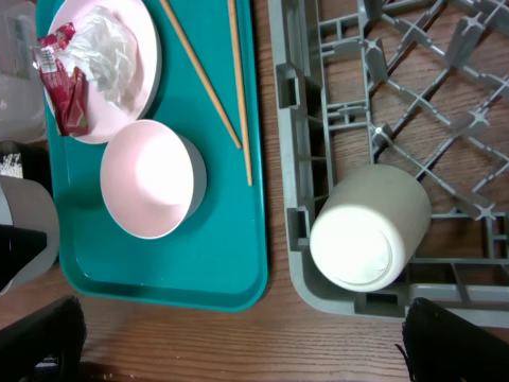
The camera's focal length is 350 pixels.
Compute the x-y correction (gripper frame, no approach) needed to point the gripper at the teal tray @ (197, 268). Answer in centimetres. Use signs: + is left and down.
[+5.2, +16.9]
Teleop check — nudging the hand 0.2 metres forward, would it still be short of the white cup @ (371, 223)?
no
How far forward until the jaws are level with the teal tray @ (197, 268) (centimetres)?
24.0
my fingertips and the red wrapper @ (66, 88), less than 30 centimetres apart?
no
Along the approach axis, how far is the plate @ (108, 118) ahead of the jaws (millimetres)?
343
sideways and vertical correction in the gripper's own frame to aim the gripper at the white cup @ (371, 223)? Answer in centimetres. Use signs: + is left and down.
[-7.3, +2.7]
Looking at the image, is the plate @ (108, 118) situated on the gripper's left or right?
left
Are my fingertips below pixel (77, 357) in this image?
no
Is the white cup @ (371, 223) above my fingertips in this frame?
yes
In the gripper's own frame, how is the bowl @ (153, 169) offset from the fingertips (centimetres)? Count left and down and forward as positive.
[+10.3, +6.9, +28.9]
